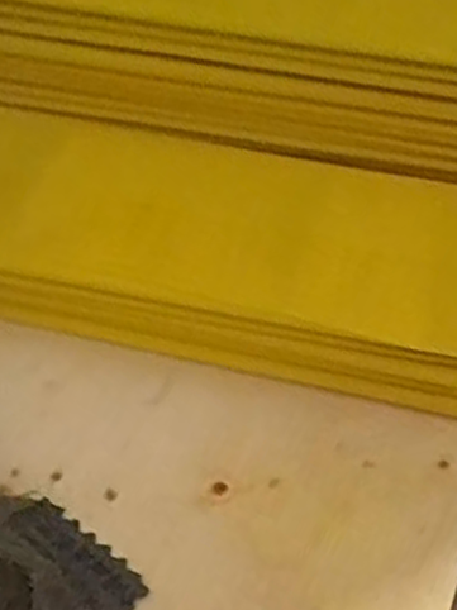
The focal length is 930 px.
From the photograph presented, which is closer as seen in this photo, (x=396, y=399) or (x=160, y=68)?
(x=396, y=399)

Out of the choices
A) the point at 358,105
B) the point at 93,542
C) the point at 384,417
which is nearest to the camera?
the point at 93,542

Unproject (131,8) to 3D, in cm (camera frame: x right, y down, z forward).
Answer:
(-5.4, -16.5, 54.6)

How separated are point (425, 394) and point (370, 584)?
0.104 m

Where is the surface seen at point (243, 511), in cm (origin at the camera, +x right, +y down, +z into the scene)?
(0.7, 9.7, 42.6)

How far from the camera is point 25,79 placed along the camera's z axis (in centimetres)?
57.6

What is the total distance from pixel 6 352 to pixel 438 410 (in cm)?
23.3

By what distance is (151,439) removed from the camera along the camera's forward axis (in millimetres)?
459

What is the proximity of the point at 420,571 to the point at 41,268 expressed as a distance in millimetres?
248

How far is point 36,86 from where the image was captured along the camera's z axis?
1.895 ft

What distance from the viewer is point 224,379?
1.582 feet

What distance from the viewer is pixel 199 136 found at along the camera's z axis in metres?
0.557

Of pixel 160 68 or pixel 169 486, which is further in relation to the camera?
pixel 160 68

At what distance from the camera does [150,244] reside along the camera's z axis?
0.489 metres

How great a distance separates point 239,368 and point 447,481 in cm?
12.4

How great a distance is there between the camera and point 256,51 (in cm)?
51.0

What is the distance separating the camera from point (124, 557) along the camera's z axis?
16.12 inches

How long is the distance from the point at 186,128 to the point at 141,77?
3.8 cm

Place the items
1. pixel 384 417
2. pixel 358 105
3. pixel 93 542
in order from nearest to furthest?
pixel 93 542
pixel 384 417
pixel 358 105

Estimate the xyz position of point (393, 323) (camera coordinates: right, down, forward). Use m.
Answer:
(0.079, 0.009, 0.447)

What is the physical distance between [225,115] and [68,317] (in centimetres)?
14.6

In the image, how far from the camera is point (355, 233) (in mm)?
477
